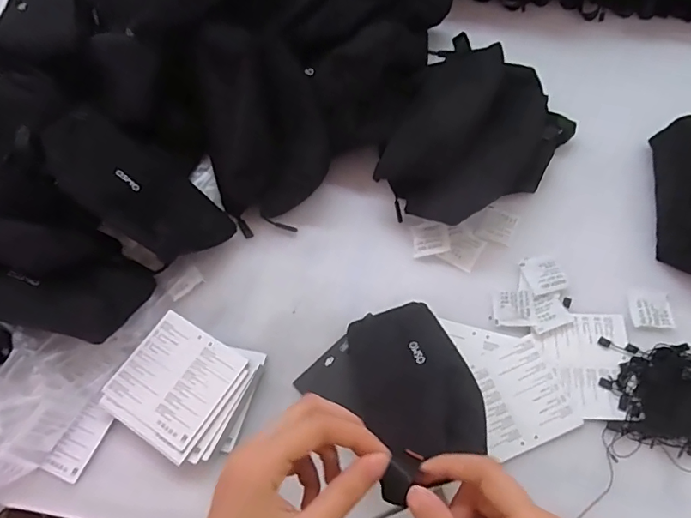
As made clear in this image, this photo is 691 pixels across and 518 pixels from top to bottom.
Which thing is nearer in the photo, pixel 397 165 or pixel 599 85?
pixel 397 165

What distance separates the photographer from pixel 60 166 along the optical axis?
19.33 inches

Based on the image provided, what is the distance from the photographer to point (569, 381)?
1.409 ft

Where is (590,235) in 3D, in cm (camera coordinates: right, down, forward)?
(25.6, -2.5, 49.2)

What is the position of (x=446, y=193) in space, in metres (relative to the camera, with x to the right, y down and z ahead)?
(0.101, -0.065, 0.482)

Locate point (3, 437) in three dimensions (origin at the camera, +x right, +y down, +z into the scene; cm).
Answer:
(-27.9, 14.7, 43.4)

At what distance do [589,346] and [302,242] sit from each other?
0.304 meters

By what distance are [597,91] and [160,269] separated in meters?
0.543

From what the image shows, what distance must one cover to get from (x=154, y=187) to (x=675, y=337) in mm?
525

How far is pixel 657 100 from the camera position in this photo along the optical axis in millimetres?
560

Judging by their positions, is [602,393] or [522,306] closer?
[602,393]

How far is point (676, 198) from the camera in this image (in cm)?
47.0

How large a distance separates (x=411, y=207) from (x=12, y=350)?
1.229 feet

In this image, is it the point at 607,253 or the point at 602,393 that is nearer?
the point at 602,393

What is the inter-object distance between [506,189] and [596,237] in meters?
0.108

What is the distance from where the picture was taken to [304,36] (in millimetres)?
528

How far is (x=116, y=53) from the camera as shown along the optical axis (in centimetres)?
53.6

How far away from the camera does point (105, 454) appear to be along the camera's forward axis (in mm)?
456

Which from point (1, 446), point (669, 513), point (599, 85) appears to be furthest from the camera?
point (599, 85)

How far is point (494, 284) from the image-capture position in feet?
1.581

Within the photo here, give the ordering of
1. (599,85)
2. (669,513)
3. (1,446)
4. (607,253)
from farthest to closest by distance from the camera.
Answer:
(599,85) → (607,253) → (1,446) → (669,513)

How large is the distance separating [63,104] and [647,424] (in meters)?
0.617

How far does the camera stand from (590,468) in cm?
39.7
